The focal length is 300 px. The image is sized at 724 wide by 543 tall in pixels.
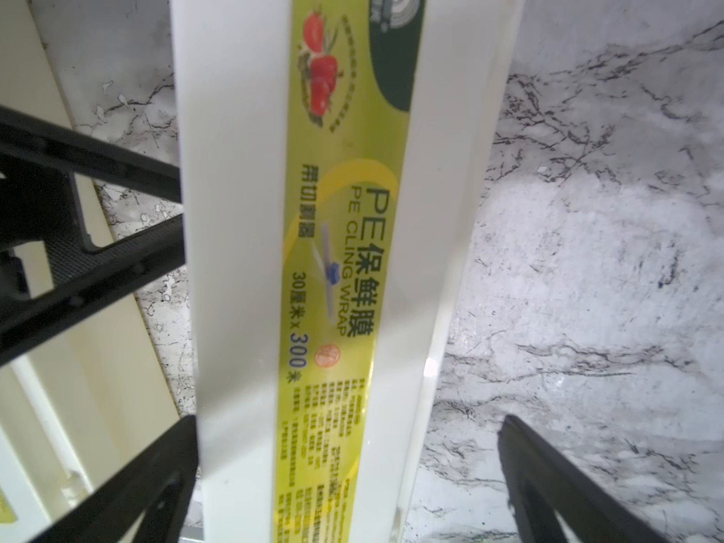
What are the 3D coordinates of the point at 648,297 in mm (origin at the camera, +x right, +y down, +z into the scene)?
(167, 14, 182)

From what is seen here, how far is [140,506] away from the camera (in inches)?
2.60

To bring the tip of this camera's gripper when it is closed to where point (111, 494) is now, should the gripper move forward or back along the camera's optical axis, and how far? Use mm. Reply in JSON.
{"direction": "back", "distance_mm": 33}

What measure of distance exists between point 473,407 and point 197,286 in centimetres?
20.6

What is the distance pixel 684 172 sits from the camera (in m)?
0.161

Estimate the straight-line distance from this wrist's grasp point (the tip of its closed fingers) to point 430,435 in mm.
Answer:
154

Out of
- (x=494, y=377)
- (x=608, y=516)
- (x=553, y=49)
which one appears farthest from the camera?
(x=494, y=377)

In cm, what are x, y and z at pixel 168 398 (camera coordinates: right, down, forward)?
(-15.1, 9.2, 23.5)

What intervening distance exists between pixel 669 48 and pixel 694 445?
0.225 metres

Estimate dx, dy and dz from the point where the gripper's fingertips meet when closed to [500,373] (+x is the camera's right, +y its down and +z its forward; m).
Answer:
(0.093, 0.014, 0.110)

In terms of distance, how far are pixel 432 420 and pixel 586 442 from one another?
0.104 meters

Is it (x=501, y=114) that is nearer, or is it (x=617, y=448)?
(x=501, y=114)

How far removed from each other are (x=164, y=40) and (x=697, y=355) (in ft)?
1.173

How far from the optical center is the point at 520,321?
0.637 feet

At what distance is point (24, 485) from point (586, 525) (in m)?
0.243

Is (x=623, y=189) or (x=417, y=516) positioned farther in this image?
(x=417, y=516)

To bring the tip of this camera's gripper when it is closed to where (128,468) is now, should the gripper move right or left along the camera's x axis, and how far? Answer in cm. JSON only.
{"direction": "left", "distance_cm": 5.2}

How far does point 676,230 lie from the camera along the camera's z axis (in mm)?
169

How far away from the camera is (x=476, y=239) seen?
18.2 centimetres

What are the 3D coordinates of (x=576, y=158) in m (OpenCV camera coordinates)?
(0.114, -0.057, 0.164)

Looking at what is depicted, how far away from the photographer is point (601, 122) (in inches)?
6.22

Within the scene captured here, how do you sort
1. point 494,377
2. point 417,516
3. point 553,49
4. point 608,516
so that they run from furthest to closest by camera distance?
point 417,516 → point 494,377 → point 553,49 → point 608,516

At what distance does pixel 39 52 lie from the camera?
17.2cm

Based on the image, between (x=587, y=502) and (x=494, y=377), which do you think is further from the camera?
(x=494, y=377)

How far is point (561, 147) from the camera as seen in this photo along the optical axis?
163mm

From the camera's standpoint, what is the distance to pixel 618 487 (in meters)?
0.223

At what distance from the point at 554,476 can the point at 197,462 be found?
9.7 cm
